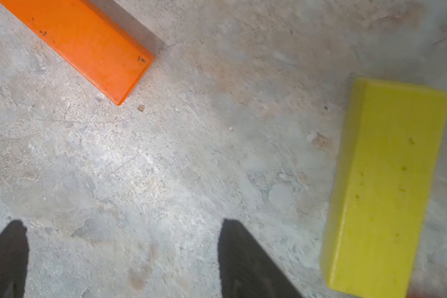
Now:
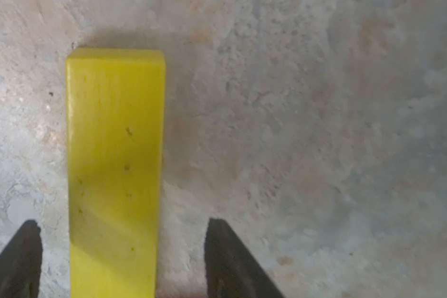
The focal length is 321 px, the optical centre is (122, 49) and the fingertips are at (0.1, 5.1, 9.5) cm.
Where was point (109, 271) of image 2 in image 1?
[373, 249]
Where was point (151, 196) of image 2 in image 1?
[422, 195]
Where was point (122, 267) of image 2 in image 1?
[385, 248]
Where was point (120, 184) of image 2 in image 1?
[396, 180]
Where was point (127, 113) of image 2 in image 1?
[412, 127]
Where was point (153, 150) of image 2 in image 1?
[429, 158]
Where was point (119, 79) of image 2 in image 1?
[409, 101]
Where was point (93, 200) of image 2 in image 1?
[370, 189]
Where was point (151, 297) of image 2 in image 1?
[406, 279]
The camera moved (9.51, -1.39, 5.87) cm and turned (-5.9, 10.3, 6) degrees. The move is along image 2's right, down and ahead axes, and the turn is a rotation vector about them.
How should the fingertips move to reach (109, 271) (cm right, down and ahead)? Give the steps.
Match in image 1: (373, 249)
Lens distortion: small
Corrected for the turn = (373, 249) rotated by (5.9, -10.3, -6) degrees = (296, 167)
Parallax in x = 296 - 109 = 187 px
Pixels from centre = 296 - 122 = 174 px
Depth = (focal length * move right - pixels from centre * move ahead) / parallax = (321 * 9.51 - 174 * 5.87) / 187 = (3052.71 - 1021.38) / 187 = 2031.33 / 187 = 10.9 cm
Right of the camera ~ -0.4 cm
Down from the camera ~ 7.0 cm
Offset = (right, down, depth) - fingertips = (-0.4, 7.0, 10.9) - (0.1, 5.1, 9.5) = (-0.5, 1.9, 1.4) cm
Between the fingers? no
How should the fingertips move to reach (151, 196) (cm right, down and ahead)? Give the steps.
Match in image 1: (422, 195)
Lens distortion: small
Corrected for the turn = (422, 195) rotated by (5.9, -10.3, -6) degrees = (331, 117)
Parallax in x = 331 - 151 = 180 px
Pixels from centre = 331 - 122 = 209 px
Depth = (focal length * move right - pixels from centre * move ahead) / parallax = (321 * 9.51 - 209 * 5.87) / 180 = (3052.71 - 1226.83) / 180 = 1825.88 / 180 = 10.1 cm
Right of the camera ~ 0.9 cm
Down from the camera ~ 4.3 cm
Offset = (right, down, depth) - fingertips = (0.9, 4.3, 10.1) - (0.1, 5.1, 9.5) = (0.8, -0.8, 0.6) cm
Between the fingers? maybe
